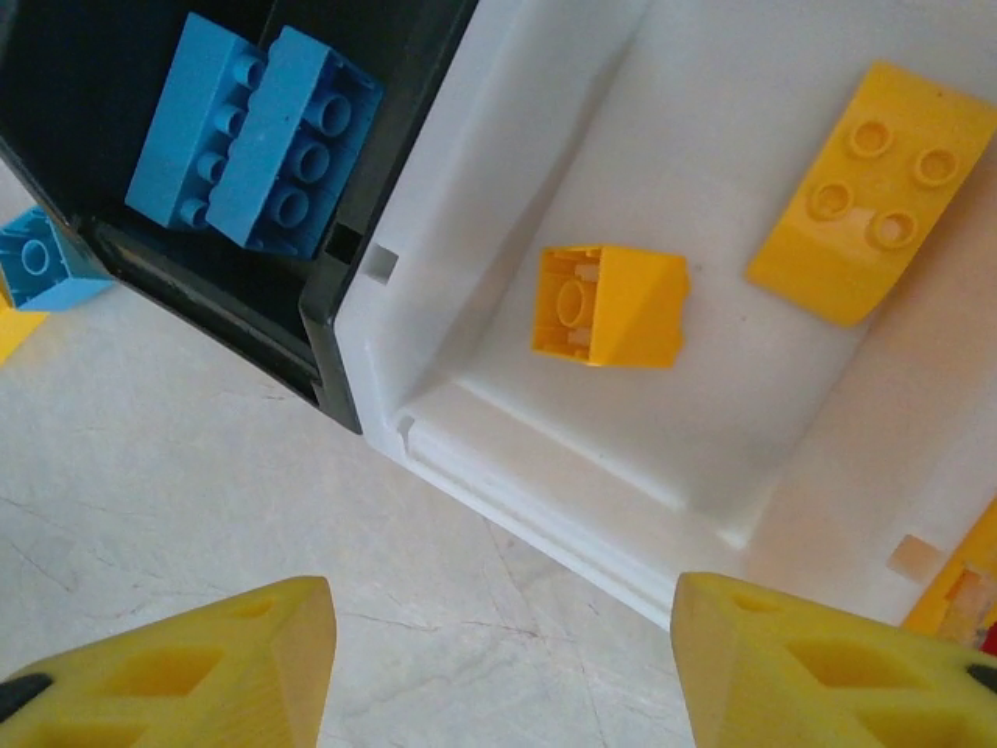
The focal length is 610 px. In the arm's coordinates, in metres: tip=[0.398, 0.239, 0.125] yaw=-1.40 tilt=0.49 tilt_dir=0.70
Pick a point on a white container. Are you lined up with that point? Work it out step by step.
White container: pixel (530, 505)
Spot straight below the gripper: (567, 500)
Offset right in the picture ≈ -0.009 m
Offset up in the picture ≈ 0.000 m
Picture right, in the arm's axes = (cos(yaw), sin(yaw)) = (cos(-1.40), sin(-1.40)) = (0.170, -0.985)
Picture up, in the arm's axes = (-sin(yaw), cos(yaw)) = (0.985, 0.170)
Move = offset right * picture right + offset up * picture up = -0.009 * (0.170, -0.985) + 0.000 * (0.985, 0.170) = (-0.002, 0.009) m
New position = tip + move = (0.398, 0.239) + (-0.002, 0.009) = (0.396, 0.248) m
Distance to move = sqrt((-0.002)^2 + 0.009^2) = 0.009 m
Lined up (within 0.02 m)? 0.009 < 0.02, so yes
